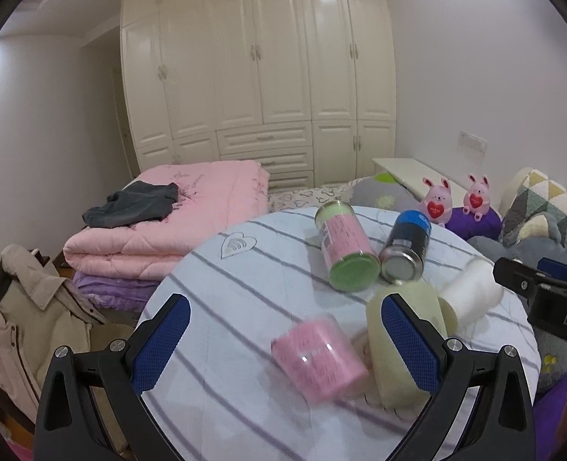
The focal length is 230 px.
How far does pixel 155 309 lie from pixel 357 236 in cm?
28.6

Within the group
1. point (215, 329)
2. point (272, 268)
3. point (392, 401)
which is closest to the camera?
point (392, 401)

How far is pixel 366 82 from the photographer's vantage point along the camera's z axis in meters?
1.582

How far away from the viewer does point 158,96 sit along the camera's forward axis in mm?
1510

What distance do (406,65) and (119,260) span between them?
7.431ft

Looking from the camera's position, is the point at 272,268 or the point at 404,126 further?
the point at 404,126

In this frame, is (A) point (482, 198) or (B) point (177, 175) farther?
(B) point (177, 175)

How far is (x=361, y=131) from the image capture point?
5.935 feet

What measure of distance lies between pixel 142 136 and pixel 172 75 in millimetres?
598

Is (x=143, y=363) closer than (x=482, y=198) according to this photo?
Yes

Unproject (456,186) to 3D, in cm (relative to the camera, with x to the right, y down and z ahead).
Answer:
(105.3, -26.3, 111.4)

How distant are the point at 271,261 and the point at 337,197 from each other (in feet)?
3.999

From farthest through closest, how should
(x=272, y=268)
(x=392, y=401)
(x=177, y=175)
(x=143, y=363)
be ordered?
(x=177, y=175) > (x=272, y=268) > (x=392, y=401) > (x=143, y=363)

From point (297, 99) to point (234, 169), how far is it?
0.877 metres

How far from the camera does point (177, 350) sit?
0.718 ft

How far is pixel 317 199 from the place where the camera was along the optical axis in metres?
1.467

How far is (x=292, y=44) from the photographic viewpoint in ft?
4.585

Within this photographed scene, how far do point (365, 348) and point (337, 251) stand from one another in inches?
4.63

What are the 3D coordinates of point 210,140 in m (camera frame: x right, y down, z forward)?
(-0.607, -0.744, 1.770)

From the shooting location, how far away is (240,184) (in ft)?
3.711

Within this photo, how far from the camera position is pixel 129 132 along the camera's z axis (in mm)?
2711

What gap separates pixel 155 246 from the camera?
73.9 cm

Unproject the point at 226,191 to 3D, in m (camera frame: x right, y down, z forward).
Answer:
(-0.265, -0.181, 1.050)
